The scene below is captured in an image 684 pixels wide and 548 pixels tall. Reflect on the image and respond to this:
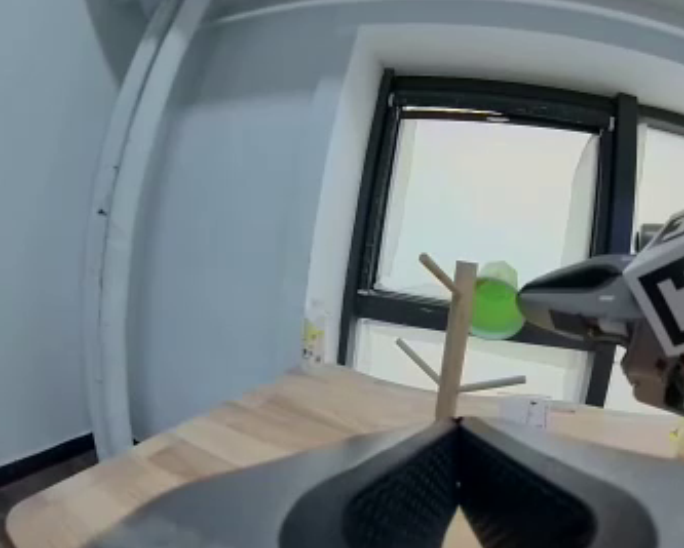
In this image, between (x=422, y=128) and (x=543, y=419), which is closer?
(x=543, y=419)

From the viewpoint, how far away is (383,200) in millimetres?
1137

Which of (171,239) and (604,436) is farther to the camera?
(171,239)

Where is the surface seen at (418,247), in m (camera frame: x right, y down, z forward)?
(0.281, -0.101, 1.139)

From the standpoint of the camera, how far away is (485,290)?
11.30 inches

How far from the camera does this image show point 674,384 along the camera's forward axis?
0.135m

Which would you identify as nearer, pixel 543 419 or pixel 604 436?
pixel 543 419

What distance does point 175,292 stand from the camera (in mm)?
1186

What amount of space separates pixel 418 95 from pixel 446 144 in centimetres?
22.0

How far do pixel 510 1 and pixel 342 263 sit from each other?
40.31 inches

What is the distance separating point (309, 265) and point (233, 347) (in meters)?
0.411

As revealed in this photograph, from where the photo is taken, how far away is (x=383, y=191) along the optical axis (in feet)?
3.714

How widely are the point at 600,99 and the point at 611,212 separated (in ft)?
1.457

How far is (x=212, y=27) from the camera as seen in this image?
1181 millimetres

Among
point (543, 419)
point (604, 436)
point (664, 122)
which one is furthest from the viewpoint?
point (664, 122)

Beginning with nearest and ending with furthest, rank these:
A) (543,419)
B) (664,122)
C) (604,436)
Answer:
(543,419) → (604,436) → (664,122)

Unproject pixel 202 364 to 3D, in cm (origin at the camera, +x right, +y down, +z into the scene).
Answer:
(-51.3, 32.0, 113.3)

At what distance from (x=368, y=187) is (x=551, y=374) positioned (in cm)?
95.9

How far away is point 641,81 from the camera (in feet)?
1.890

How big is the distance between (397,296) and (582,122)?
0.931 metres

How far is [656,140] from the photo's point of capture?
0.688 m

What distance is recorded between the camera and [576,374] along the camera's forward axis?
857 millimetres

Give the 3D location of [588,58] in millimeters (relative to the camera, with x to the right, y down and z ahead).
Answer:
(697, -680, 612)
